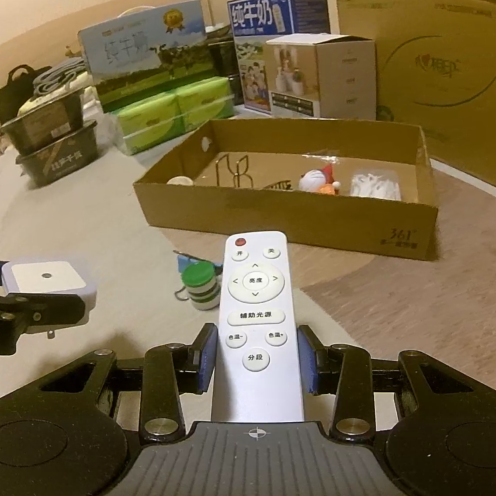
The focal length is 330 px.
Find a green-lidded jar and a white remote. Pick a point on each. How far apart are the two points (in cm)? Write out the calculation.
Green-lidded jar: at (200, 279), depth ≈ 28.0 cm
White remote: at (258, 374), depth ≈ 12.2 cm
Offset in the image plane ≈ 5.5 cm
Depth offset = 28.0 − 12.2 = 15.8 cm
Distance = √(offset in the image plane² + depth offset²) = √(5.5² + 15.8²) = 16.7 cm
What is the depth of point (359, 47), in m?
0.416
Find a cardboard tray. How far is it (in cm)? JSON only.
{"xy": [341, 222], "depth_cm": 30.7}
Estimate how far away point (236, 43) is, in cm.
64.2
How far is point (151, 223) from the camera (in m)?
0.408
